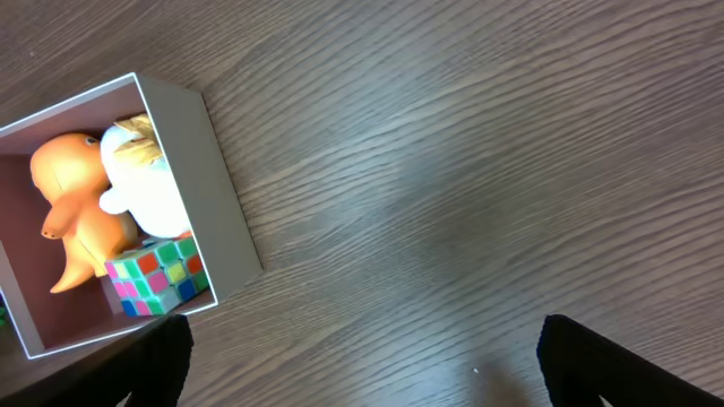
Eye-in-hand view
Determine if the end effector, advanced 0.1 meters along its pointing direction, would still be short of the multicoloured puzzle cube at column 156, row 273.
Yes.

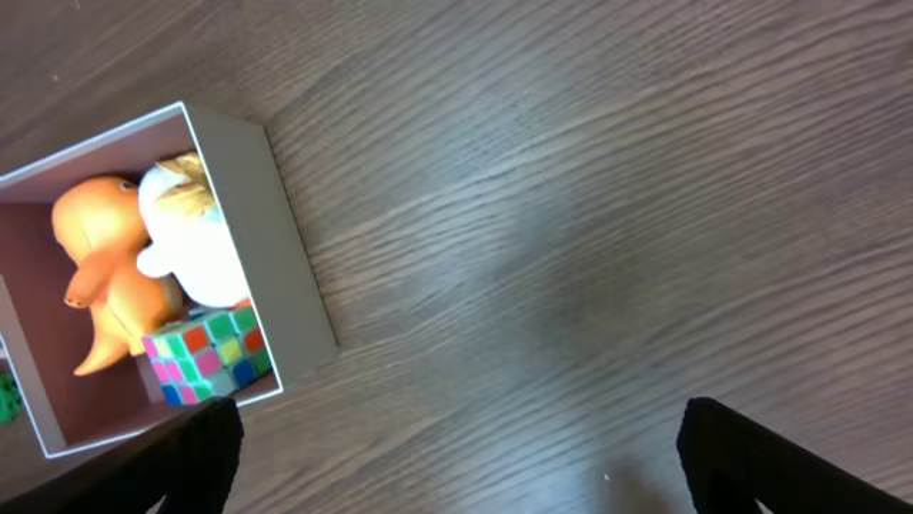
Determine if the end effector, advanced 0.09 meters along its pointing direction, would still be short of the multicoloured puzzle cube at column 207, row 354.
Yes.

